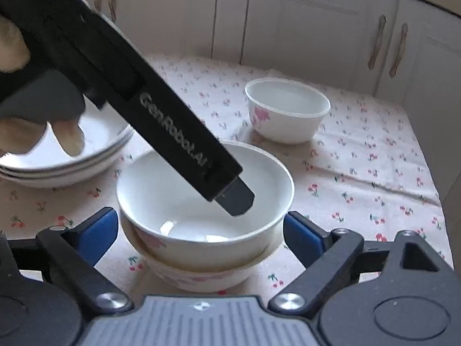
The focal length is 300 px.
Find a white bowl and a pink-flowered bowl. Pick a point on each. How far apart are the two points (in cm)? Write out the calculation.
White bowl: pixel (280, 99), depth ≈ 41.0 cm
Pink-flowered bowl: pixel (232, 276), depth ≈ 14.8 cm
Offset in the image plane ≈ 16.2 cm
Depth offset = 41.0 - 14.8 = 26.2 cm
Straight-line distance = √(offset in the image plane² + depth offset²) = √(16.2² + 26.2²) = 30.8 cm
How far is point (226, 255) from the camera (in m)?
0.133
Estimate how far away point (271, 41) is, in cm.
74.7
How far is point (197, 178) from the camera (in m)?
0.110
